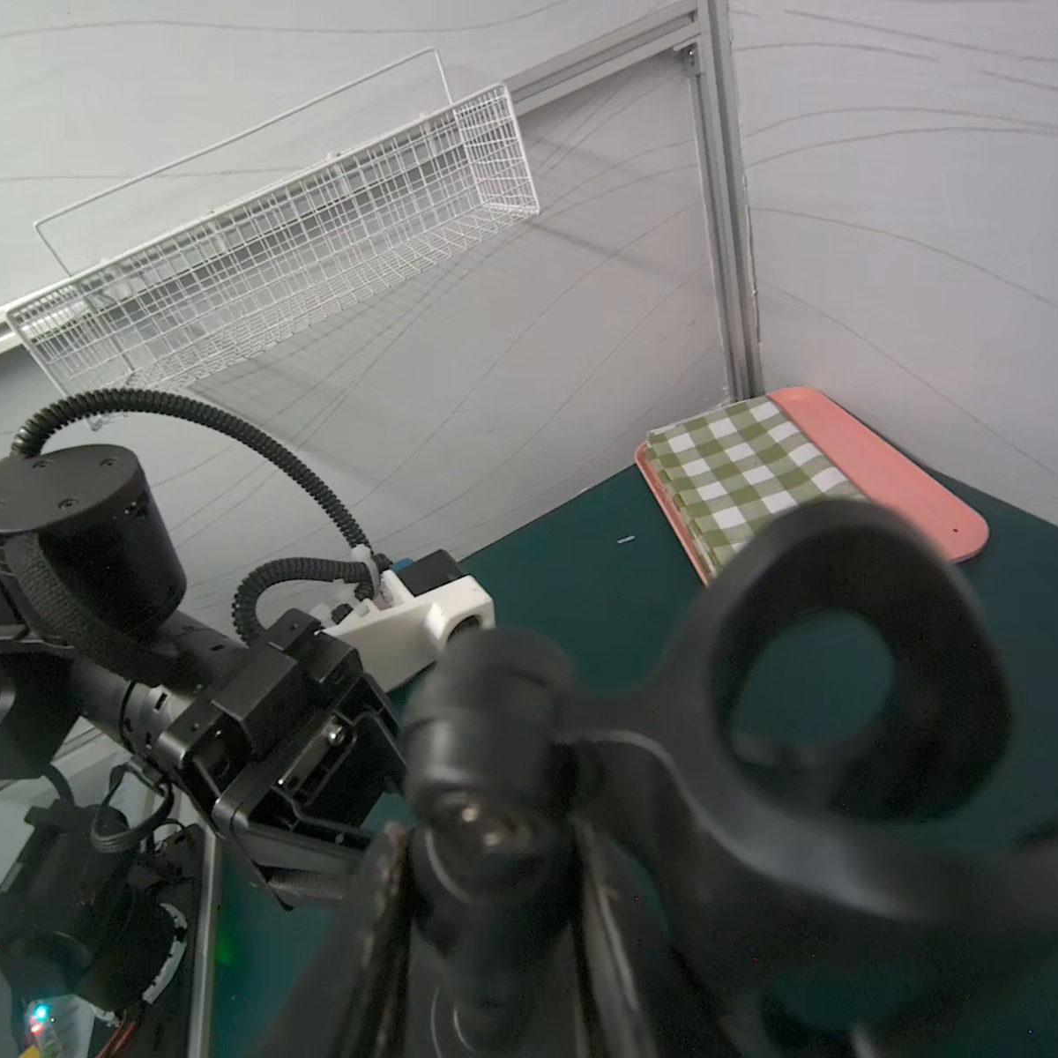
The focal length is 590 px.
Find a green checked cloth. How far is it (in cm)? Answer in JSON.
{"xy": [735, 460], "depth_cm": 64.6}
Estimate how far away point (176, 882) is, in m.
0.48
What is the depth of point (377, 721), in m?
0.23
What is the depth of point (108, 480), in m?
0.23
